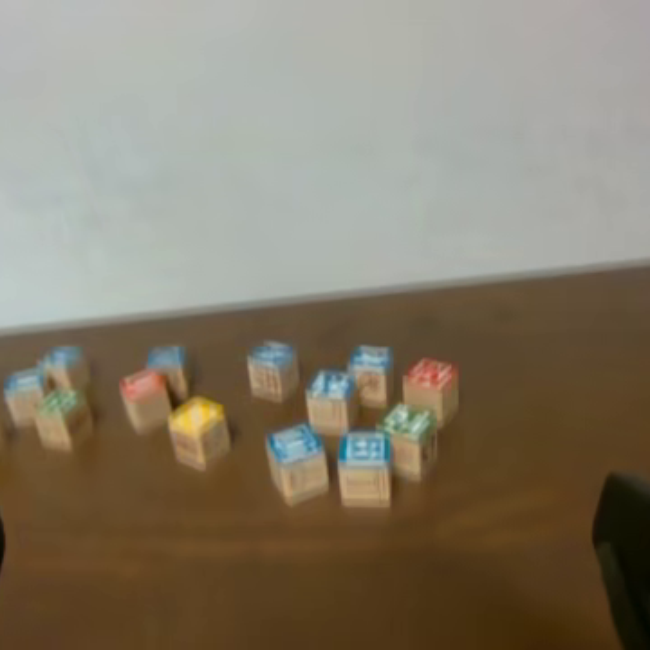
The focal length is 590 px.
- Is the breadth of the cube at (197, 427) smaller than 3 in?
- yep
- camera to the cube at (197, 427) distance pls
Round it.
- 16 in
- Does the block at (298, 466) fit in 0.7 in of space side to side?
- nope
